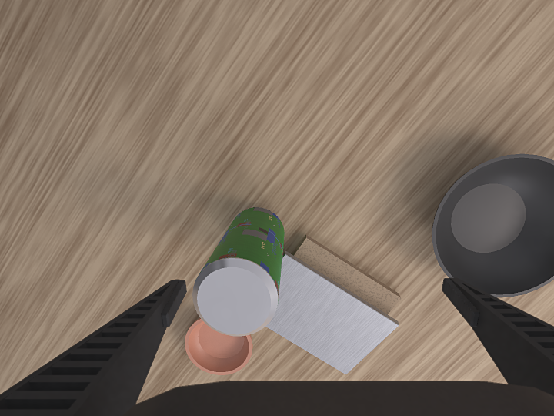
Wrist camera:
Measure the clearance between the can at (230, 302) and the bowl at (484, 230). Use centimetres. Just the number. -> 12.7
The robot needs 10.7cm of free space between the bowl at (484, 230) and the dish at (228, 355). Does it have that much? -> yes
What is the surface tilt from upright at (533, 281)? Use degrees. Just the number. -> 22
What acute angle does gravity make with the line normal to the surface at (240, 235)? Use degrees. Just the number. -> 90
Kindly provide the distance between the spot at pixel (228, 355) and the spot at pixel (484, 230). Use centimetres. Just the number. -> 28.7
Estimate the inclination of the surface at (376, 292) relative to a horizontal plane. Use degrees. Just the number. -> 0
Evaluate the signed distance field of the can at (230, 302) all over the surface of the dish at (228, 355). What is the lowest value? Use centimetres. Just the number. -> 6.4
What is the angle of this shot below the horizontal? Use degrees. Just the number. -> 76
